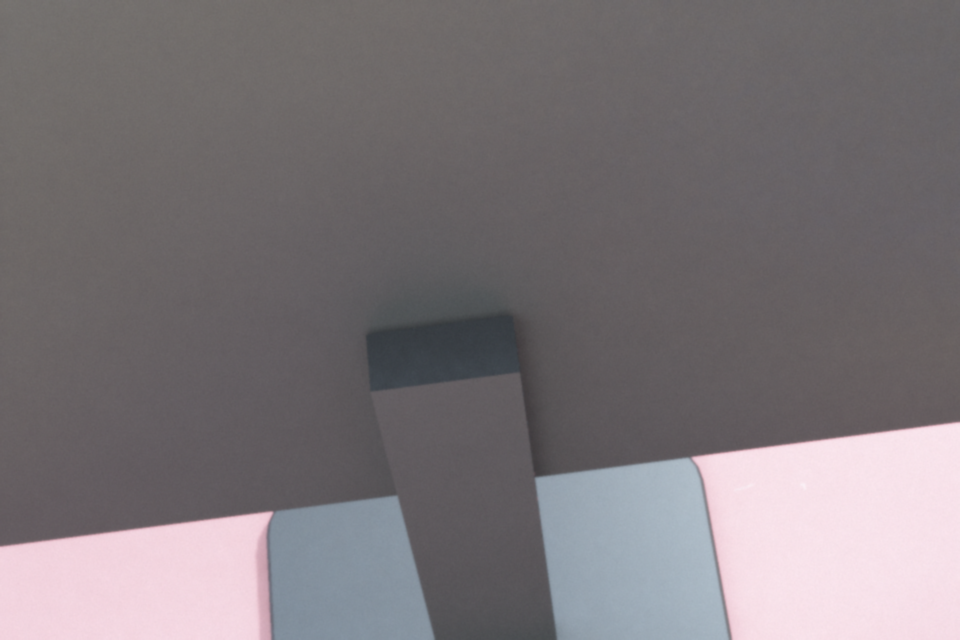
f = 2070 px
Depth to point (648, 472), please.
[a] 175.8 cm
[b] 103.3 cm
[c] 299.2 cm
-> b
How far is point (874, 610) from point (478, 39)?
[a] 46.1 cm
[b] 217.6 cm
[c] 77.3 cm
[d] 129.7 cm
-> a
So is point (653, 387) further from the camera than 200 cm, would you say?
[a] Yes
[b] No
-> b
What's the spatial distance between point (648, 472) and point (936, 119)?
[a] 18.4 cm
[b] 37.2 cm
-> b
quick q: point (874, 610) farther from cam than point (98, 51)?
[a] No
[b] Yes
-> b
